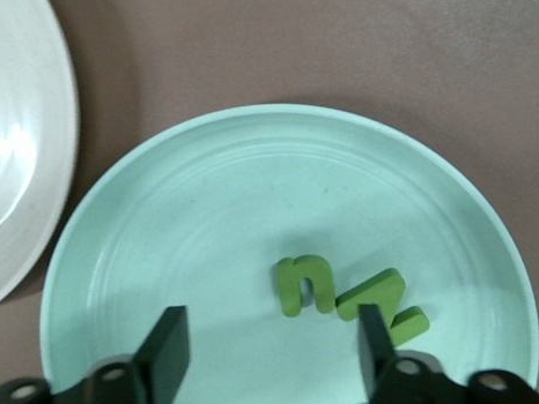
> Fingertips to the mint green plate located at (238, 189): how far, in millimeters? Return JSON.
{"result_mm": 57}
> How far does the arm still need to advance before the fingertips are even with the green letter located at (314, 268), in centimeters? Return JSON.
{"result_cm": 2.6}
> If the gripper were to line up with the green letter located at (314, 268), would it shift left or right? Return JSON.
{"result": "right"}
